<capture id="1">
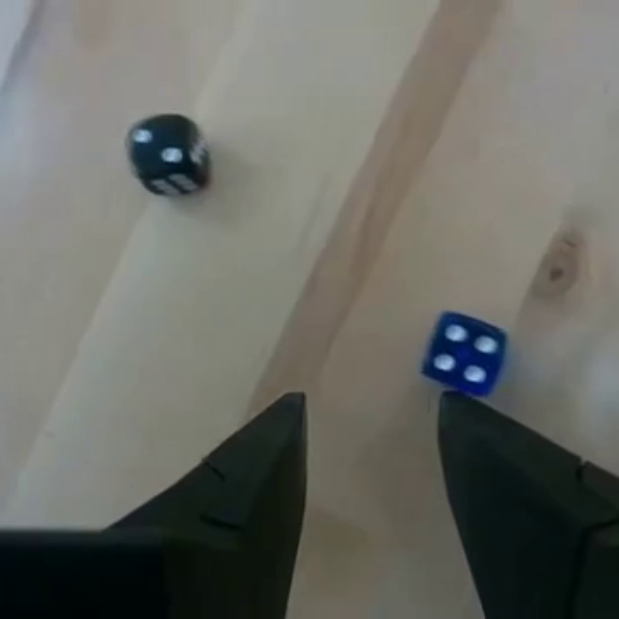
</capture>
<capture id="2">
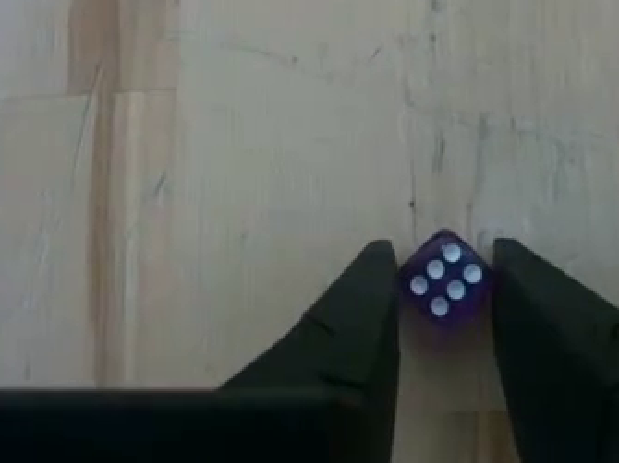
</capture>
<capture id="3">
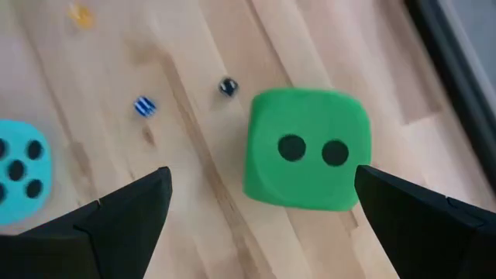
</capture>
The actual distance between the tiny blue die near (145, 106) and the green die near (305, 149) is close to 149 mm.
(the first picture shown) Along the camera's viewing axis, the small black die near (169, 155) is 117 mm out.
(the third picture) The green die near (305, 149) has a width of 76 mm.
